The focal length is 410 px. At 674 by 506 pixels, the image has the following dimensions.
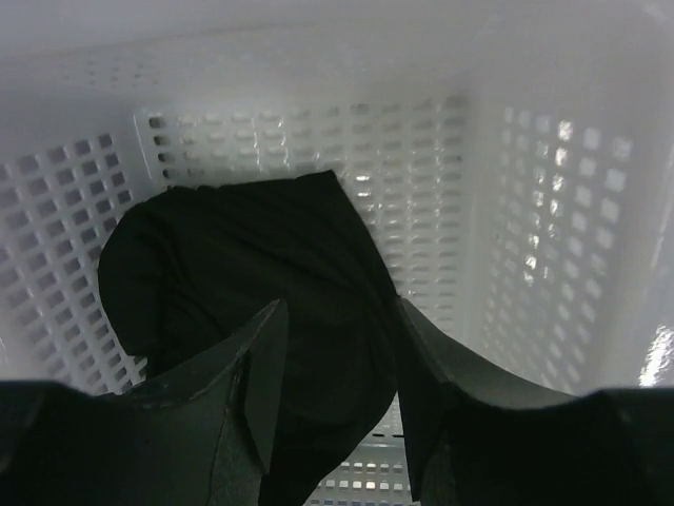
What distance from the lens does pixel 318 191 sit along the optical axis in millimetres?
225

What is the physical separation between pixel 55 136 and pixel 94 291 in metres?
0.077

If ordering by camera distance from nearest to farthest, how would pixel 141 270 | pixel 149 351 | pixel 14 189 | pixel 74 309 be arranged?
pixel 14 189, pixel 74 309, pixel 141 270, pixel 149 351

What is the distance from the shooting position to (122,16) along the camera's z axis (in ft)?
0.470

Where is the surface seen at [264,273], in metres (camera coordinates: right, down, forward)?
(-0.044, 0.011, 0.232)

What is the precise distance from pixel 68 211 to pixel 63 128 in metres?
0.037

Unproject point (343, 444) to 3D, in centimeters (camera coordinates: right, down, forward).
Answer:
(0.1, 13.9, 30.2)

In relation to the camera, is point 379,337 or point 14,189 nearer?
point 14,189

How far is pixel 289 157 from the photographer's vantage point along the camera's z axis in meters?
0.225

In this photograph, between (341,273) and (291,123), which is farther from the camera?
(341,273)

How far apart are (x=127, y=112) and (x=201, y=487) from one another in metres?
0.207

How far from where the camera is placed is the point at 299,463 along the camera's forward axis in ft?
1.037

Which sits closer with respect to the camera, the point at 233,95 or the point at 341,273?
the point at 233,95

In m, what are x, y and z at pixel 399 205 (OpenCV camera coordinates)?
(0.032, -0.028, 0.232)

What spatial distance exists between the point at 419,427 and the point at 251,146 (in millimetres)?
175

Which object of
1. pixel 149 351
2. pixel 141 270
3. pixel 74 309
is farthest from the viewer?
pixel 149 351

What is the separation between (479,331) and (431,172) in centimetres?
11.0

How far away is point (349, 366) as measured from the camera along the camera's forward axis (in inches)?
10.47

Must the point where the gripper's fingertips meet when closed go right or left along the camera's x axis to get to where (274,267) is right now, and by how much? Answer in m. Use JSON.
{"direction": "left", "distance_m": 0.037}

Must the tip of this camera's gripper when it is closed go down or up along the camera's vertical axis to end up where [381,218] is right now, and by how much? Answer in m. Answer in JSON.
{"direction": "up", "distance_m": 0.039}

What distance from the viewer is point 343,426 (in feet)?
0.967

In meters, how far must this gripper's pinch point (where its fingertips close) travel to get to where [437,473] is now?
0.077

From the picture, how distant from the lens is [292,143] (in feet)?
0.725

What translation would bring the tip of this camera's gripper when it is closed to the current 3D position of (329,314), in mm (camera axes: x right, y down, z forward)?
(-7, 17, 98)

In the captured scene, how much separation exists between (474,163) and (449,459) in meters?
0.181

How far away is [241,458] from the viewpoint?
3.28 inches

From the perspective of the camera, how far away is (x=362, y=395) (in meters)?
0.278
